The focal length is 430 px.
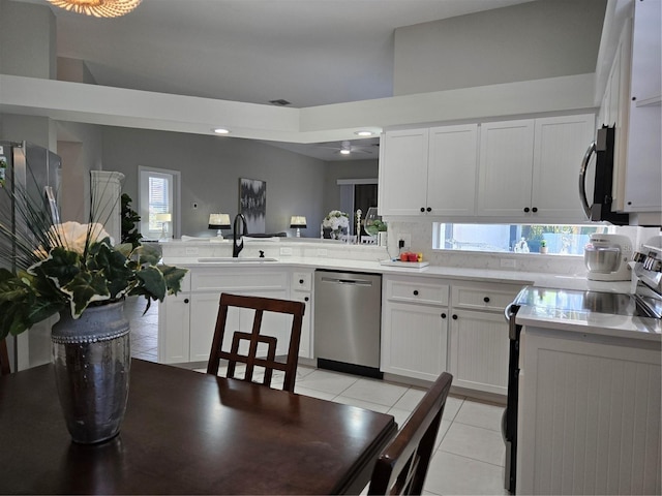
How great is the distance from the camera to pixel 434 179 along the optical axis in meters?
3.54

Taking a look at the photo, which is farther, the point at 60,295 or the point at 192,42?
the point at 192,42

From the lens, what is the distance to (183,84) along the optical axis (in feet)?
18.5

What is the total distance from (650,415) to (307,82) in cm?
502

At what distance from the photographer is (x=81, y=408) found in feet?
3.26

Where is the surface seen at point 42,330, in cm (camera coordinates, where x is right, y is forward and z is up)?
(-233, 349, -66)

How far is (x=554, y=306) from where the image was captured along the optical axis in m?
1.97

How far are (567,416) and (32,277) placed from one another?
1.84 metres

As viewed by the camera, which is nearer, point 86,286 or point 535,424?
point 86,286

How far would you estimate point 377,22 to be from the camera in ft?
12.6

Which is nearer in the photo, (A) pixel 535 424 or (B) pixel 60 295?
(B) pixel 60 295

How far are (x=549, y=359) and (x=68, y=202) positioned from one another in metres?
5.64

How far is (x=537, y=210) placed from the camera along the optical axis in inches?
126

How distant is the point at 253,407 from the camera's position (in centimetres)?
127

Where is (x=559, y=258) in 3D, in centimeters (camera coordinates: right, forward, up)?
(180, 340, -9)

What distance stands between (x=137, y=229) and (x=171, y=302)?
3.41 metres

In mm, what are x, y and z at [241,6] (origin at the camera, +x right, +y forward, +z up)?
(-745, 3598, 2011)

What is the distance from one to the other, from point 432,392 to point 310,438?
42 centimetres

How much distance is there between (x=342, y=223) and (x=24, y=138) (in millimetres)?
3685

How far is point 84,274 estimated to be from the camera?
92cm

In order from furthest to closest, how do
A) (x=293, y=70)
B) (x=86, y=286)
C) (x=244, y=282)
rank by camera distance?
(x=293, y=70) > (x=244, y=282) > (x=86, y=286)

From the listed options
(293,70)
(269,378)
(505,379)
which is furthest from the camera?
(293,70)

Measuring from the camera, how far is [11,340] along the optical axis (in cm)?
324
